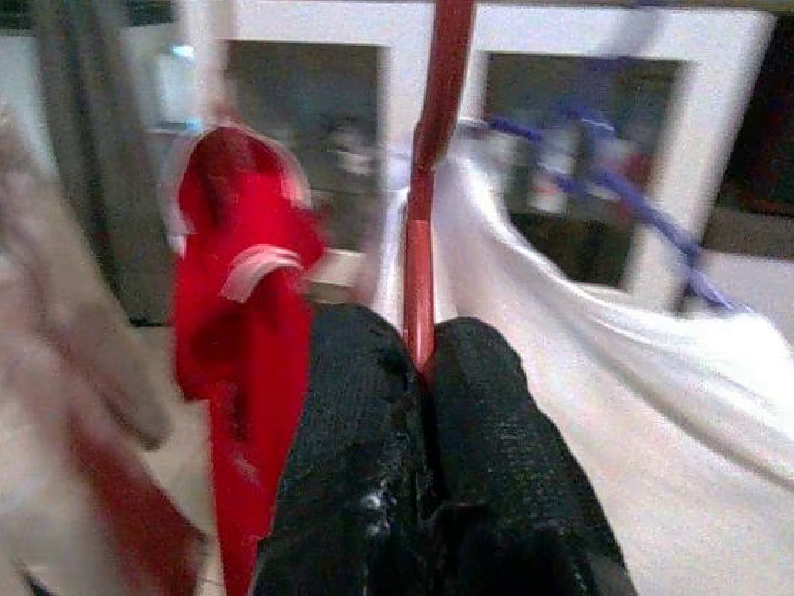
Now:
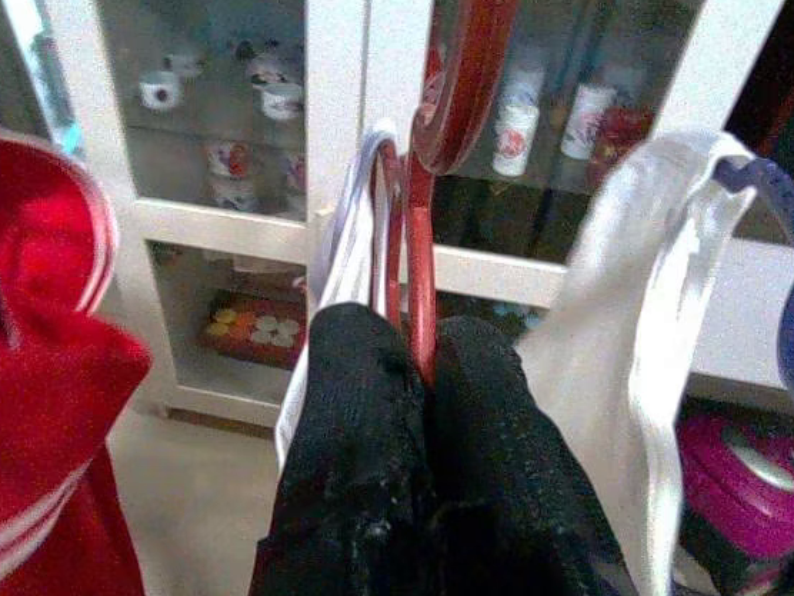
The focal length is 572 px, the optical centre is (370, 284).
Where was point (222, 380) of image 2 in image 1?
hidden
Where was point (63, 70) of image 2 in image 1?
hidden
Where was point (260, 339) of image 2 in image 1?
hidden
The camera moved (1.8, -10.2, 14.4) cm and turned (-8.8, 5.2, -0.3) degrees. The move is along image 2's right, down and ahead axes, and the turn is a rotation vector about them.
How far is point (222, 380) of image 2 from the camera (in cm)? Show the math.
Match in image 1: hidden, so can't triangulate
Depth by eye ≈ 100.4 cm
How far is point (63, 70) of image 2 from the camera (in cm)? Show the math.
Match in image 1: hidden, so can't triangulate
Depth by eye ≈ 65.0 cm
